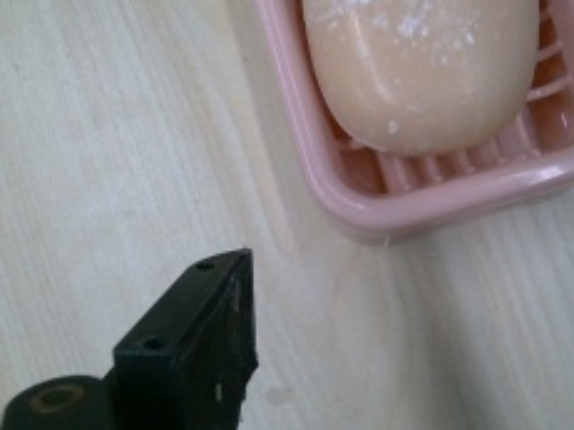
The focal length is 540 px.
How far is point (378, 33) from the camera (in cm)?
12.4
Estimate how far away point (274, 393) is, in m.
0.164
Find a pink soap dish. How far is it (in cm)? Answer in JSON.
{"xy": [552, 150], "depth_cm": 13.4}
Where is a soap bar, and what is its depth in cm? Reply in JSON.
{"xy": [421, 16], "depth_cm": 12.3}
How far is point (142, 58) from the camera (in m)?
0.170
